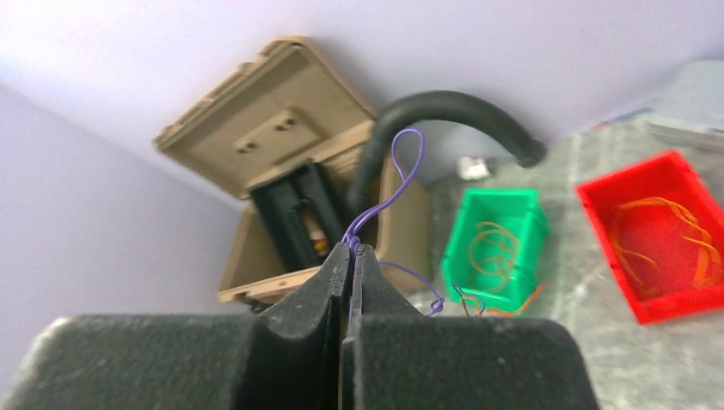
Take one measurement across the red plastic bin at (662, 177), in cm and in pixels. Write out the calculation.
Real size ≈ 18.0 cm
Edge pixels: (634, 165), (696, 311)
Size in pixels = √((696 - 634)² + (311 - 165)²) = 159 px
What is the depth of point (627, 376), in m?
0.44
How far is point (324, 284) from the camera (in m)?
0.10
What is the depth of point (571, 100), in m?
0.59
